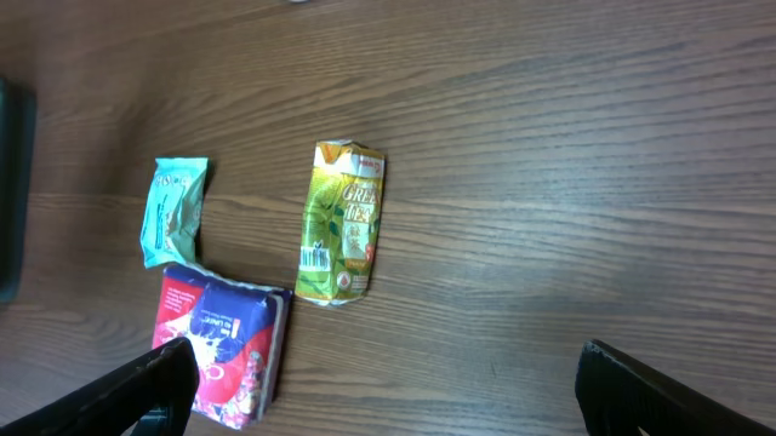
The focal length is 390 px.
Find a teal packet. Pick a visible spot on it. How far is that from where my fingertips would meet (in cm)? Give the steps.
Where the fingertips would meet: pixel (383, 360), depth: about 9.5 cm
Teal packet: pixel (173, 206), depth: about 42.4 cm
Forward = object depth - fingertip depth = 42.4 - 9.5 = 32.9 cm
Right of the fingertips: about -22.7 cm
Down from the fingertips: about -4.5 cm
Distance = sqrt(forward^2 + right^2 + down^2) = sqrt(32.9^2 + (-22.7)^2 + (-4.5)^2) = 40.2 cm
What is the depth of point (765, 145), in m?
0.26
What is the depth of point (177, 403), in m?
0.09
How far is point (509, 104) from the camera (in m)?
0.33
